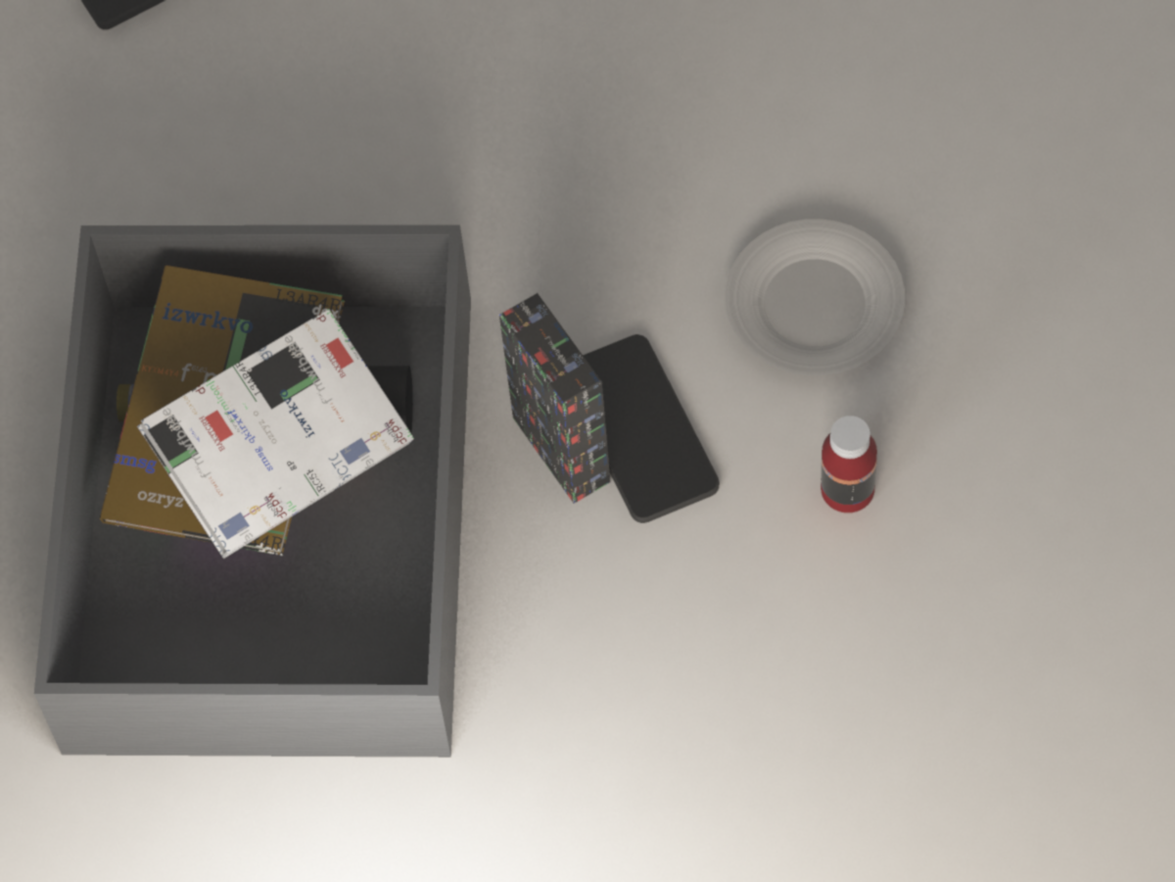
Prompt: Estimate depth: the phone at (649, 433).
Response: 2.91 m.

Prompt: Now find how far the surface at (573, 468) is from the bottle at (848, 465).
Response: 0.21 m.

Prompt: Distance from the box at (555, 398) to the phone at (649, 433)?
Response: 0.17 m.

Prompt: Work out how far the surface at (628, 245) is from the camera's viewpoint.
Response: 3.00 m.

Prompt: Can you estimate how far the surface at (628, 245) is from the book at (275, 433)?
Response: 0.37 m.

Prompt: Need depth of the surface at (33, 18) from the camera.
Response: 3.13 m.

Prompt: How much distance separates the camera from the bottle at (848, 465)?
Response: 2.82 m.

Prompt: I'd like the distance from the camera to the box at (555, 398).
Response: 2.76 m.

